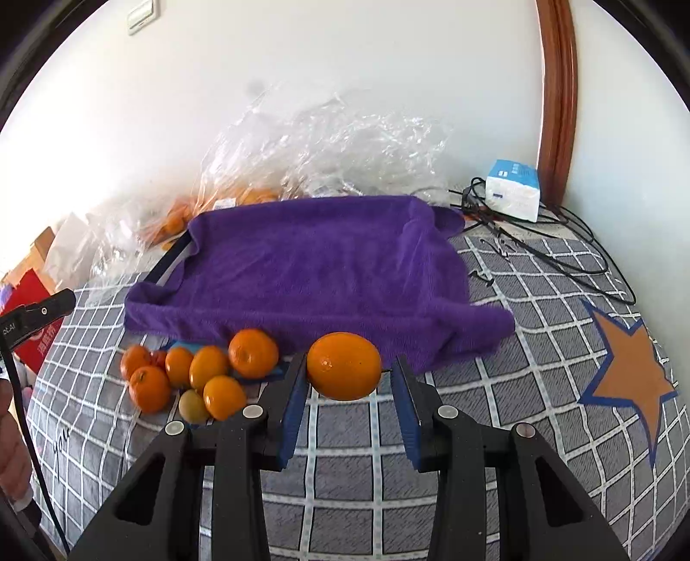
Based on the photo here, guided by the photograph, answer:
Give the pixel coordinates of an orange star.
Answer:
(625, 380)

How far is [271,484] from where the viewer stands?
136 mm

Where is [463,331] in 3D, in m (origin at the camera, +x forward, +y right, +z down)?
(0.171, 0.078, 0.026)

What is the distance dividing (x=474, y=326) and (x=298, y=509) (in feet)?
0.552

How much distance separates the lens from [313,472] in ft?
0.470

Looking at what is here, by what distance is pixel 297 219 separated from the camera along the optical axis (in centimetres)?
34.9

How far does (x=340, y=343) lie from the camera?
0.360ft

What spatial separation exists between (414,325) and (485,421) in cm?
8.8

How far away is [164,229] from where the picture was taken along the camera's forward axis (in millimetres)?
399

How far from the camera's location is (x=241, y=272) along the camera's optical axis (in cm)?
29.2

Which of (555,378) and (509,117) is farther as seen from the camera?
(509,117)

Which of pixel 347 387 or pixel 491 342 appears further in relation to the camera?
pixel 491 342

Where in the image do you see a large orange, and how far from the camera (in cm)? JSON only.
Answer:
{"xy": [344, 365], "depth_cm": 10.3}

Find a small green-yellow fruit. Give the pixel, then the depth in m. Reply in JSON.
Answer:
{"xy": [193, 406], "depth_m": 0.161}

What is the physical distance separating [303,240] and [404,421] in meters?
0.278

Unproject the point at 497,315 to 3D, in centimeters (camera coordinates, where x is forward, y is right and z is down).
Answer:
(16.6, 10.4, 1.5)

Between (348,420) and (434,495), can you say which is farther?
(348,420)

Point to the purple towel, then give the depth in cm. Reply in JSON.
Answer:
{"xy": [311, 263], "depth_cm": 28.9}

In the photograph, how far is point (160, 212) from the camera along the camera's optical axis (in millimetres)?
373

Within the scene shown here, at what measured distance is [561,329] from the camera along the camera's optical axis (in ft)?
0.627

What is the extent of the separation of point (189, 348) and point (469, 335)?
248mm
